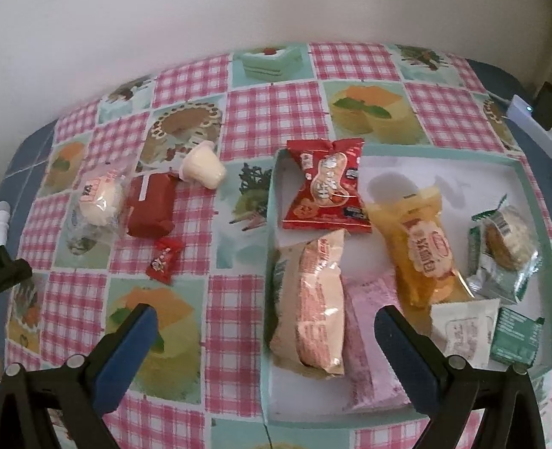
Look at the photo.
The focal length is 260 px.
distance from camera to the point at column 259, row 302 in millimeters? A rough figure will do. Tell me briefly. About 210mm.
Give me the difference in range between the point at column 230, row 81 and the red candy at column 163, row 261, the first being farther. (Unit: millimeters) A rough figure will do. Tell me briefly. Just about 105mm.
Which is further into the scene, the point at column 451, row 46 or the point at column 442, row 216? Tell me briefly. The point at column 451, row 46 is farther.
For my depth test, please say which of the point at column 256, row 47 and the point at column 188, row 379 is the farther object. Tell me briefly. The point at column 256, row 47 is more distant.
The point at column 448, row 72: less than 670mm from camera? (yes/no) Yes.
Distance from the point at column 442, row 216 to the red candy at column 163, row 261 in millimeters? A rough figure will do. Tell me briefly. Best guess: 266mm.
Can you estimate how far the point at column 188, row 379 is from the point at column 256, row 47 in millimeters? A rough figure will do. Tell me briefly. Approximately 459mm.
